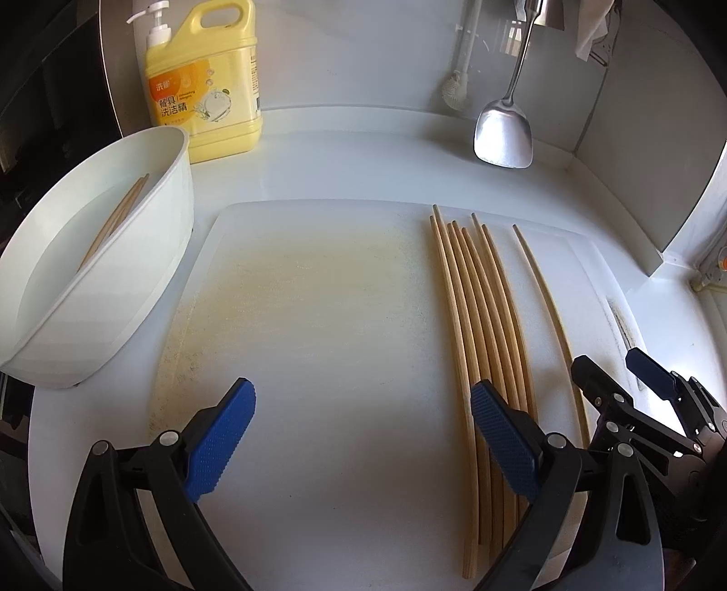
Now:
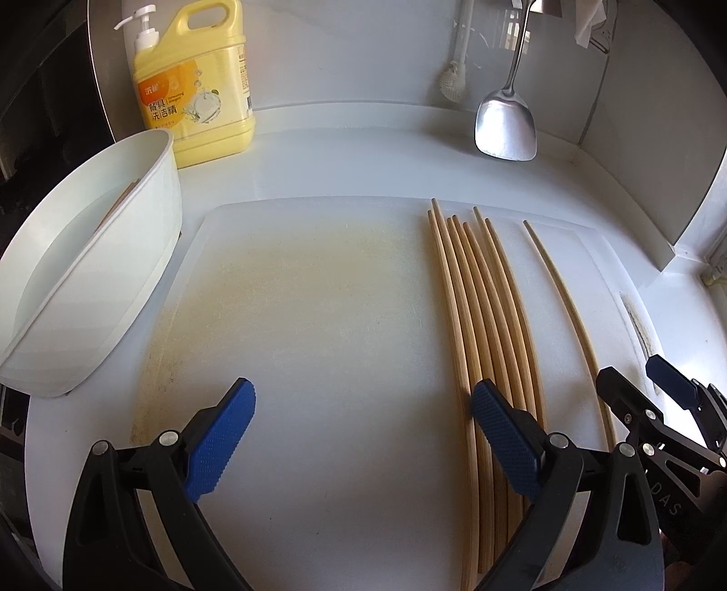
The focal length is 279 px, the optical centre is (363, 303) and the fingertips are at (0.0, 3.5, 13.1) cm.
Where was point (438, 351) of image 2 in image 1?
[439, 351]
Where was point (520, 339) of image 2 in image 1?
[513, 340]
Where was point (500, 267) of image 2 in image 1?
[495, 271]
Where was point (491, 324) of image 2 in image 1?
[488, 326]
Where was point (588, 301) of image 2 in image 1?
[578, 305]
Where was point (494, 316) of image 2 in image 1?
[490, 318]
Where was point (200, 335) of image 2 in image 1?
[219, 329]
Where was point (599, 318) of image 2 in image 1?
[587, 322]
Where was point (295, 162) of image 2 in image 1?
[302, 164]
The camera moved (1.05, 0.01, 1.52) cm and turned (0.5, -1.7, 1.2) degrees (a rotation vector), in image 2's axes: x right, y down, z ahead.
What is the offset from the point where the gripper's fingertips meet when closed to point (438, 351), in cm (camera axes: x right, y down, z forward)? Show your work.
In image 1: (439, 351)
Lens distortion: too large to triangulate
Depth ≈ 13.6 cm
Right of the camera ≈ 3.8 cm
Down from the camera ≈ 2.4 cm
From the fingertips = (right, down, depth) - fingertips = (3.8, 2.4, 13.6) - (0.0, 3.5, 13.1) = (3.8, -1.1, 0.5) cm
Would closing now pinch that exact spot? maybe
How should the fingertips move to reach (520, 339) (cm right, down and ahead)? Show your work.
In image 1: (513, 340)
Lens distortion: too large to triangulate
Depth ≈ 13.3 cm
Right of the camera ≈ 8.4 cm
Down from the camera ≈ 2.0 cm
From the fingertips = (right, down, depth) - fingertips = (8.4, 2.0, 13.3) - (0.0, 3.5, 13.1) = (8.4, -1.5, 0.2) cm
Would closing now pinch that exact spot? no
